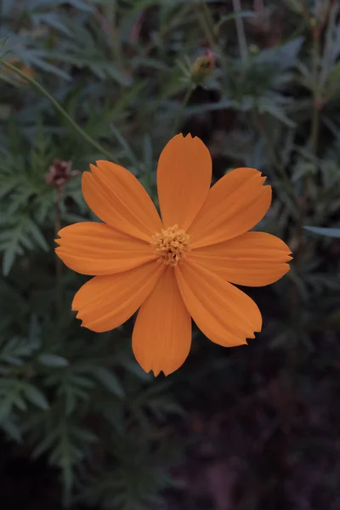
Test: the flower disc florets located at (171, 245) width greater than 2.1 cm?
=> no
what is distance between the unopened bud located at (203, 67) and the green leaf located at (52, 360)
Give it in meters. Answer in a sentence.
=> The straight-line distance between the unopened bud located at (203, 67) and the green leaf located at (52, 360) is 0.097 m.
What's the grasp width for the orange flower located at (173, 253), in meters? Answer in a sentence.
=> The physical width of the orange flower located at (173, 253) comes out to 0.060 m.
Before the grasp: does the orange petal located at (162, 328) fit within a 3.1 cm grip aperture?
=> yes
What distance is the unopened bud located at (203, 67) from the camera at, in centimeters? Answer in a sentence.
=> In this image, the depth of the unopened bud located at (203, 67) is roughly 23.6 cm.
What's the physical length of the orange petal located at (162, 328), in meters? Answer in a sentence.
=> From one end to the other, the orange petal located at (162, 328) is roughly 0.029 m.
